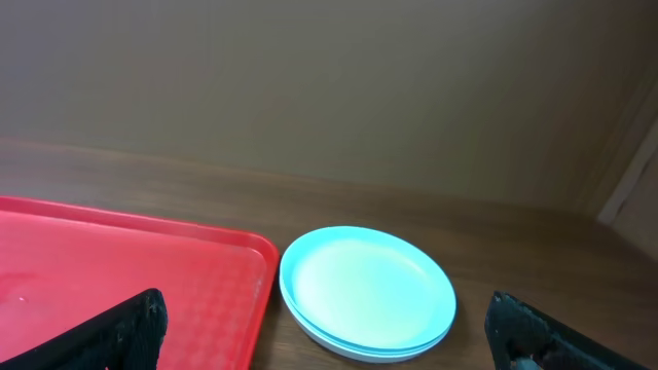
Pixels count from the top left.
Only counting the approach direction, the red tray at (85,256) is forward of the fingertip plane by 221 millimetres.
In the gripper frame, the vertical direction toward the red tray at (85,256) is down.
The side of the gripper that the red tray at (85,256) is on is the left.
